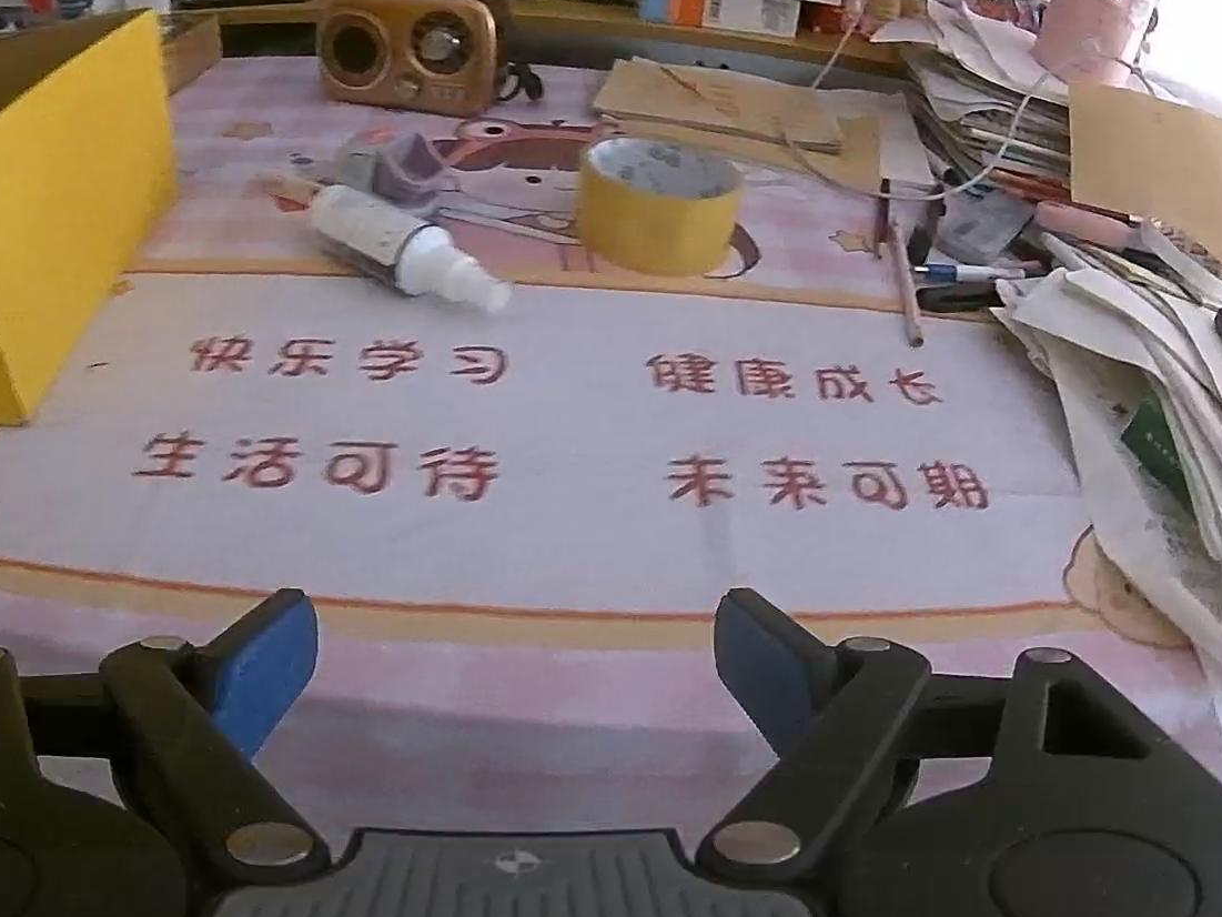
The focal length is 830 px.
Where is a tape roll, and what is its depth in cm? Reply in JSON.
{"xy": [658, 200], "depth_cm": 38.2}
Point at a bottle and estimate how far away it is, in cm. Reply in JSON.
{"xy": [396, 244], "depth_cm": 36.0}
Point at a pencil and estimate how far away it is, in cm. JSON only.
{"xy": [904, 270], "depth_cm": 41.6}
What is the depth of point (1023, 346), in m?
0.375
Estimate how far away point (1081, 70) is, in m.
0.487
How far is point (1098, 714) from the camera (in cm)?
6.6
